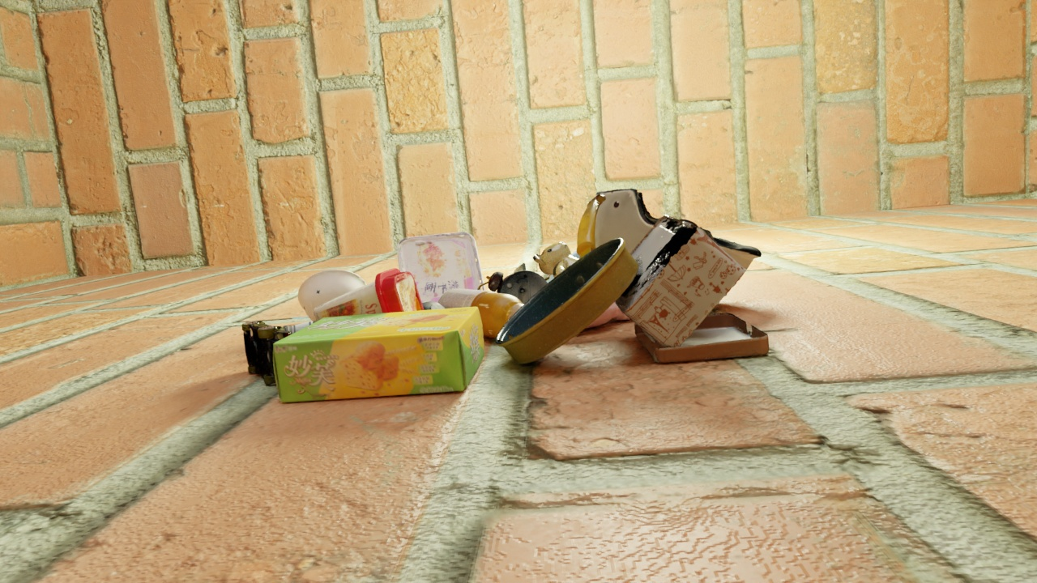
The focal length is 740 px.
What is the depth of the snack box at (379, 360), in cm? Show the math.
Endpoints: (273, 362), (484, 348)
Real size ≈ 24.7 cm
Size in pixels = √((484 - 273)² + (362 - 348)²) = 211 px
Depth = focal length × real size / size in pixels = 740 × 24.7 / 211 = 86.6 cm
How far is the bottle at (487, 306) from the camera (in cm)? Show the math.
Endpoints: (444, 291), (499, 331)
Real size ≈ 9.7 cm
Size in pixels = √((499 - 444)² + (331 - 291)²) = 68 px
Depth = focal length × real size / size in pixels = 740 × 9.7 / 68 = 105.6 cm
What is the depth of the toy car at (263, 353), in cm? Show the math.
Endpoints: (266, 321), (266, 385)
Real size ≈ 8.1 cm
Size in pixels = 385 - 321 = 64 px
Depth = focal length × real size / size in pixels = 740 × 8.1 / 64 = 93.7 cm
